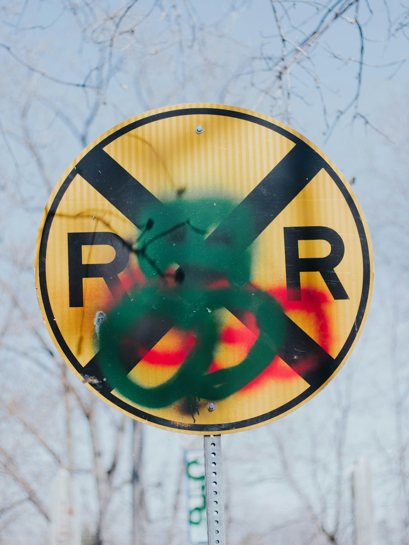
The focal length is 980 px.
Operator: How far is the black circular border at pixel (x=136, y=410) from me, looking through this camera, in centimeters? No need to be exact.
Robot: 256 cm.
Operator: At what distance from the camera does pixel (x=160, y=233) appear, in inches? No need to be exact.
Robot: 104 in.
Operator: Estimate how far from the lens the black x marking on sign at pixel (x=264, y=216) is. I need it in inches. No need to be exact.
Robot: 105 in.
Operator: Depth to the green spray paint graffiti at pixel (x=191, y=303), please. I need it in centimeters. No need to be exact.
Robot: 260 cm.
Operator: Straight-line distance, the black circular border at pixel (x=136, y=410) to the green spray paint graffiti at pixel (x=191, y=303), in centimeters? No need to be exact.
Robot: 32 cm.
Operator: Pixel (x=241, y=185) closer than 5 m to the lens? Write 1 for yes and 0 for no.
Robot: 1
